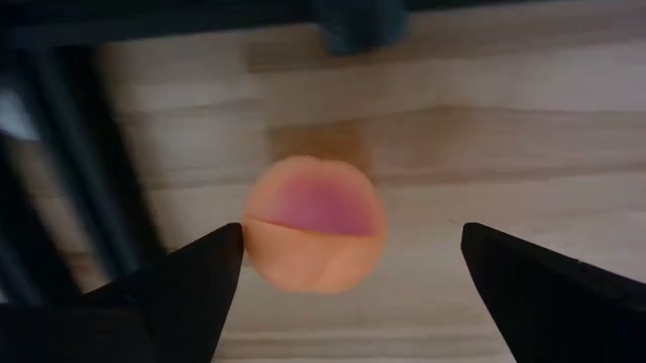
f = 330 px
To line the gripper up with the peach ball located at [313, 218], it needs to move 0.6 in to the left.
